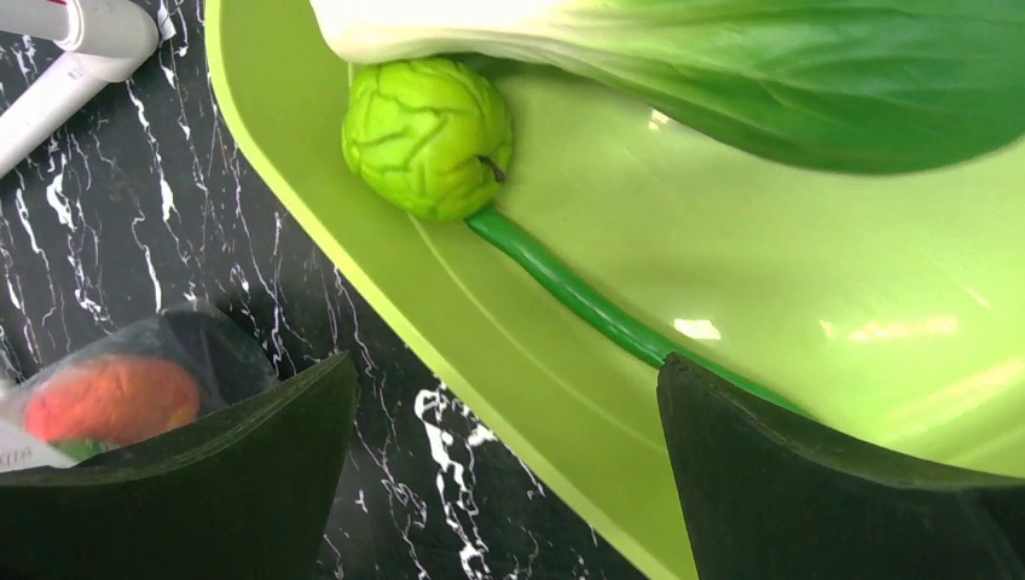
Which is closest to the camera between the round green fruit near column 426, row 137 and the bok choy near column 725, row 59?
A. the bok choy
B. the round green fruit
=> A.
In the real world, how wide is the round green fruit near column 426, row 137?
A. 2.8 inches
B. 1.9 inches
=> A.
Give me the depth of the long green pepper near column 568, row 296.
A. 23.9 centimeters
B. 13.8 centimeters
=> A.
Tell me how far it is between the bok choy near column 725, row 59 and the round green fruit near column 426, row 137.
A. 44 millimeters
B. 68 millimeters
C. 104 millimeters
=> C.
